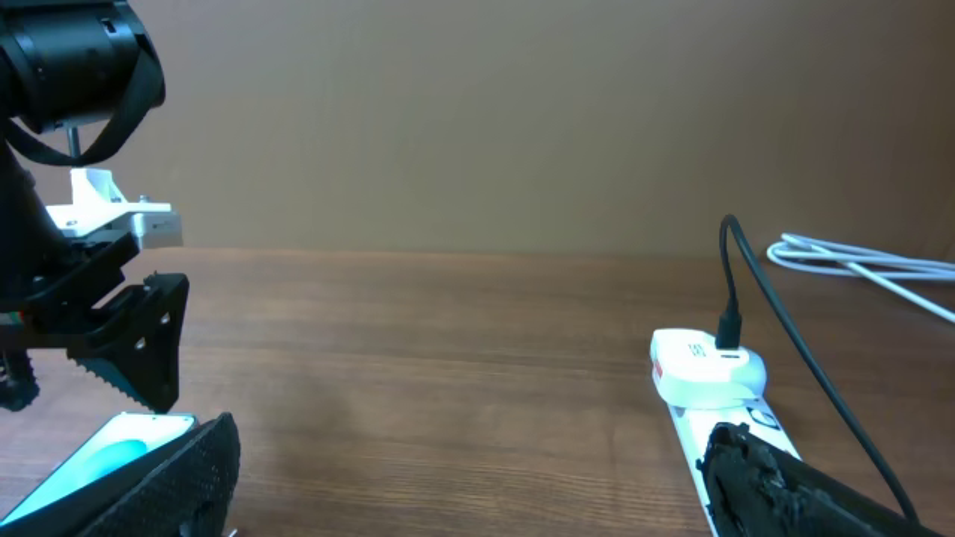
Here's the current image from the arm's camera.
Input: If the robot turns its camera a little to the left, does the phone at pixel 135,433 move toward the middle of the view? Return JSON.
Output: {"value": "yes"}
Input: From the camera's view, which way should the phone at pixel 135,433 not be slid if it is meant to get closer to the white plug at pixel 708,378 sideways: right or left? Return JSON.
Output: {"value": "left"}
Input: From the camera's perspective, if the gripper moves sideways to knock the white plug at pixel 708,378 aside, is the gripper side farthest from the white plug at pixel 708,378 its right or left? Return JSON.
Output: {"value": "left"}
